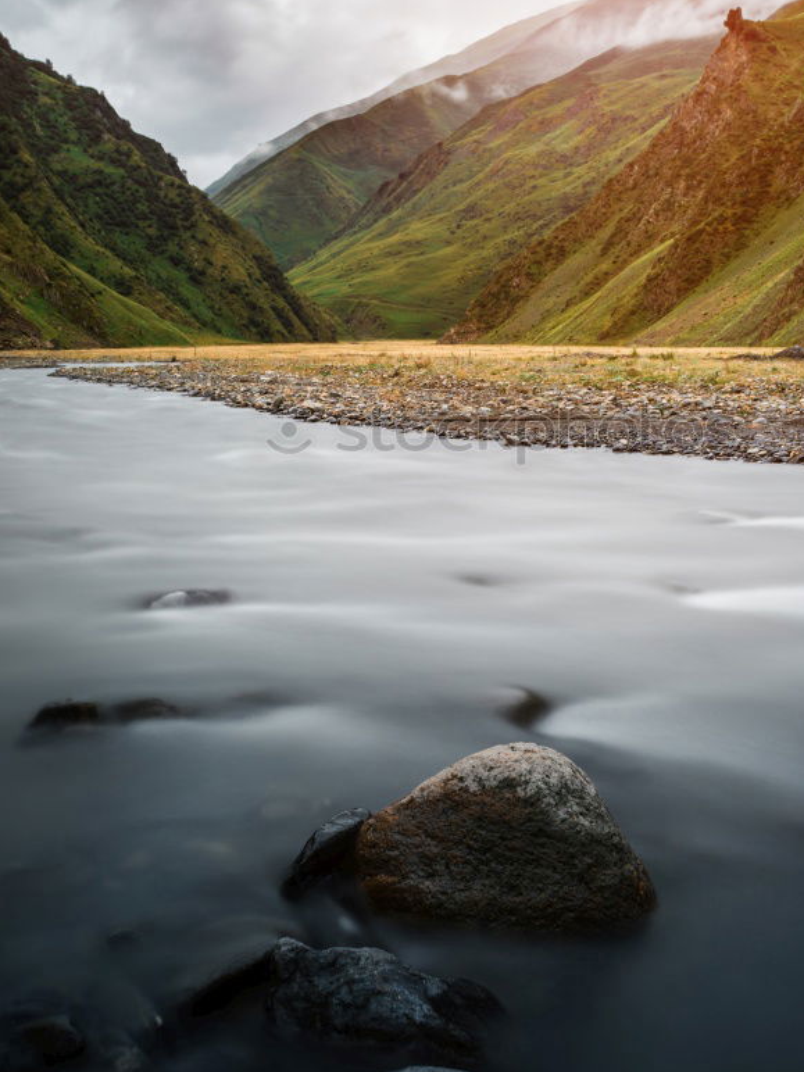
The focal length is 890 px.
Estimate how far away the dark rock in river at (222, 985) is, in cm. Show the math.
Edge pixels: (185, 1013), (273, 956)
Physical size ≈ 41.7 cm
Size in the image = sqrt((273 - 185)^2 + (1013 - 956)^2) = 105 px
Depth = focal length * physical size / size in the image = 890 * 41.7 / 105 = 353.5 cm
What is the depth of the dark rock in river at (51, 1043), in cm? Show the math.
Edge pixels: (16, 1040), (85, 1040)
Physical size ≈ 25.3 cm
Size in the image = 85 - 16 = 69 px
Depth = focal length * physical size / size in the image = 890 * 25.3 / 69 = 326.3 cm
